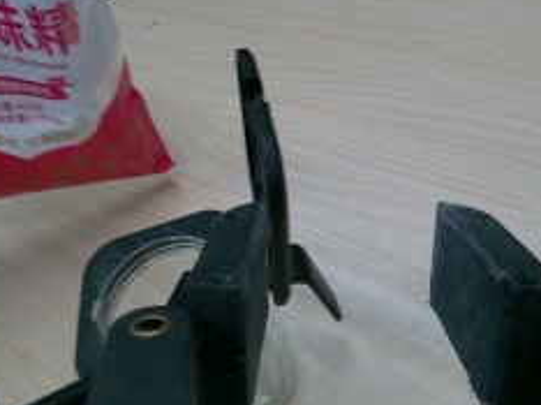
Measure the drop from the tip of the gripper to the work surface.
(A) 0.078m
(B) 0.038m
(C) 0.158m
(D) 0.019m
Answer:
C
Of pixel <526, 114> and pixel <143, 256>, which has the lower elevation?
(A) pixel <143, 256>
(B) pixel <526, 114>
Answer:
B
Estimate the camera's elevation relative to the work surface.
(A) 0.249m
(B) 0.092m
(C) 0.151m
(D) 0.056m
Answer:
A
